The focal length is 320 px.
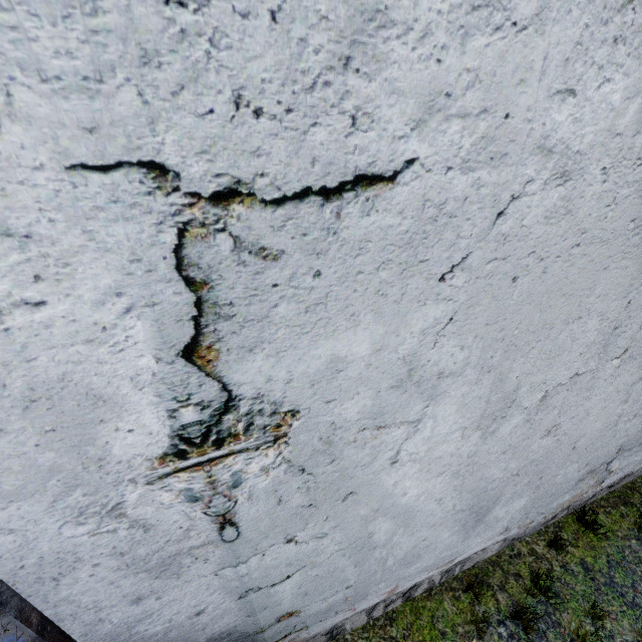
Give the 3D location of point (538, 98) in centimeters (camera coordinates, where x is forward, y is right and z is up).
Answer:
(138, 93, 95)

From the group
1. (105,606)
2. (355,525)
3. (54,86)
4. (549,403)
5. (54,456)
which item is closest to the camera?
(54,86)

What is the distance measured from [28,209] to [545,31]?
193 centimetres

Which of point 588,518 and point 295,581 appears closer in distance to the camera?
point 295,581

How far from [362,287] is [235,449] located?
111 cm

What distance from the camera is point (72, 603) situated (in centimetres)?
188

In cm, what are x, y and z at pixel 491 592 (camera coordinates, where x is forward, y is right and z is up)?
(434, 230, -367)

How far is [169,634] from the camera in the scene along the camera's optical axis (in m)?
2.46

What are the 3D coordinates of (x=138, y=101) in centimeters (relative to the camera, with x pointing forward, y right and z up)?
(92, -52, 63)

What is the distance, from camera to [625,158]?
5.71ft

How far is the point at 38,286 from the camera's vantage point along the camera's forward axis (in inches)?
41.5

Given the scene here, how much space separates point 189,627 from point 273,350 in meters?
2.60

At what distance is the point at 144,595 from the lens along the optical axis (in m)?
2.10

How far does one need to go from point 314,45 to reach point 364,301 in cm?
98

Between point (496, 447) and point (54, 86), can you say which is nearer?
point (54, 86)

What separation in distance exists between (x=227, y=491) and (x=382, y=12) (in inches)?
90.4

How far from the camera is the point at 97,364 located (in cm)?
125

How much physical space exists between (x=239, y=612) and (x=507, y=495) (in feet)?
9.90

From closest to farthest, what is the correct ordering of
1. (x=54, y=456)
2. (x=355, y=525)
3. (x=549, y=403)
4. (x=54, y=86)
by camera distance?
(x=54, y=86), (x=54, y=456), (x=355, y=525), (x=549, y=403)

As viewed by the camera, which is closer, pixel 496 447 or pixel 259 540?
pixel 259 540

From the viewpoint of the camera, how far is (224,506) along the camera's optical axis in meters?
1.95

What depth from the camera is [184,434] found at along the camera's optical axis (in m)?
1.57

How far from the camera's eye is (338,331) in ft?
5.27
